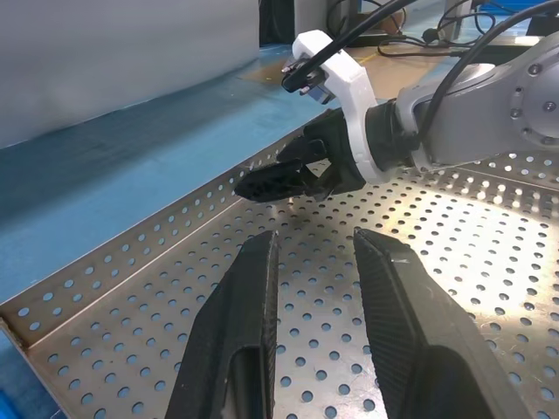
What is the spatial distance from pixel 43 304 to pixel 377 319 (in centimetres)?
22.9

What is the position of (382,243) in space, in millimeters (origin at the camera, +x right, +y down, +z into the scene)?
(24, 7, 81)

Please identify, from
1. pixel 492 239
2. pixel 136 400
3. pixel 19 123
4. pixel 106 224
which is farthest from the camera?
pixel 19 123

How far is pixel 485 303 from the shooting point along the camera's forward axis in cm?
22.0

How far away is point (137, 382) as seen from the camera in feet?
0.633

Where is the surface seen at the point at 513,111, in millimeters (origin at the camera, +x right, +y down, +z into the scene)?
(127, -56, 184)

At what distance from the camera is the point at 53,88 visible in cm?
47.1

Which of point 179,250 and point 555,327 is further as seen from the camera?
point 179,250

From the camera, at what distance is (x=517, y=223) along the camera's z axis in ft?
0.926

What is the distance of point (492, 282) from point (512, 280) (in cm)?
1.4

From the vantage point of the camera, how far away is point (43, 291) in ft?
0.715

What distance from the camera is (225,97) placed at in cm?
60.5

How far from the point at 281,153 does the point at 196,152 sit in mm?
183

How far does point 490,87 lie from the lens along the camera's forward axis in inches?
7.30

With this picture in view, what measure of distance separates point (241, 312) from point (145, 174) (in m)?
0.365

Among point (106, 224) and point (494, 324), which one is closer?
point (494, 324)

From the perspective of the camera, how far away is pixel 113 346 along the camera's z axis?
0.699ft

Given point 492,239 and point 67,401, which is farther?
point 492,239

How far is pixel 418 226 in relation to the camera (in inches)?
11.40

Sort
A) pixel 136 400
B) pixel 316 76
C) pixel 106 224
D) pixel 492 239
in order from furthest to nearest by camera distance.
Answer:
pixel 106 224 > pixel 492 239 > pixel 316 76 > pixel 136 400

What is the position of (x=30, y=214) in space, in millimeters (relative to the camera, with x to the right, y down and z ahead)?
(-252, 1, 338)

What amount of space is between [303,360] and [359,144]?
143 millimetres

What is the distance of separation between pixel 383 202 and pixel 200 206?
6.60 inches
